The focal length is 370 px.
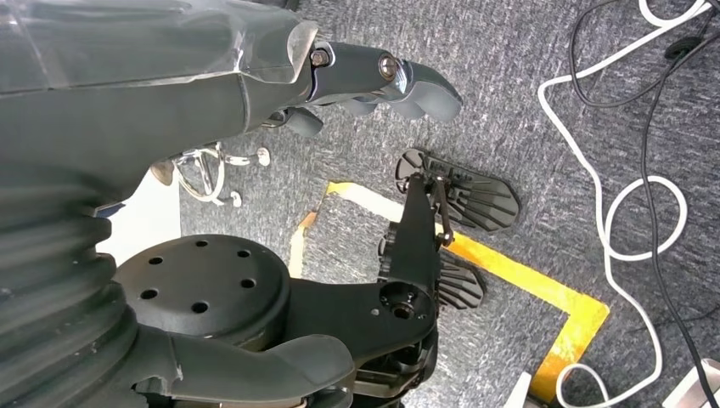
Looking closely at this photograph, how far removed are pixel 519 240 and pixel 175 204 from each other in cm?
117.2

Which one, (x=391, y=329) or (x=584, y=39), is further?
(x=584, y=39)

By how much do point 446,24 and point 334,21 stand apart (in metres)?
0.241

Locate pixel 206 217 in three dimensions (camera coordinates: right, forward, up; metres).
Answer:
(-0.526, 1.254, -0.037)

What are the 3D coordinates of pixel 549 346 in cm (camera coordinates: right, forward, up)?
(33.9, 65.4, -25.1)

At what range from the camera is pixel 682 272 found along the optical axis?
505 mm

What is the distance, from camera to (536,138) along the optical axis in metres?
0.571

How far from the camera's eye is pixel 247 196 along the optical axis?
108.5cm

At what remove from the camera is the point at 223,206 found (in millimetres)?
1172

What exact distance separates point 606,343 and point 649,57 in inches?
17.04

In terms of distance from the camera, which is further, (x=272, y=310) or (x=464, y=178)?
(x=464, y=178)

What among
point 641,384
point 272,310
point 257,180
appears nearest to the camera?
point 272,310

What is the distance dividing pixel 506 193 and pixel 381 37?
36.2cm

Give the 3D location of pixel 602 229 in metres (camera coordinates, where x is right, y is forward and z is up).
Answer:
(0.362, 0.545, -0.034)

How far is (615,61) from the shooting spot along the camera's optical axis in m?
0.486

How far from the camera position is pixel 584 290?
23.28 inches

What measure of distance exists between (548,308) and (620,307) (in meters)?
0.106

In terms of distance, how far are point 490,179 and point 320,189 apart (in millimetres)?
418

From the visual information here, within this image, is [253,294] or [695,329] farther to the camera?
[695,329]

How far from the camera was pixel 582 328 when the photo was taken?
607 mm

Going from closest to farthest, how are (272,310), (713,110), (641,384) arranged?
(272,310) → (713,110) → (641,384)

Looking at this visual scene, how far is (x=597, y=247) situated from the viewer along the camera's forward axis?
0.563 metres

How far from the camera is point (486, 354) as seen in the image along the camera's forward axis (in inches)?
29.18
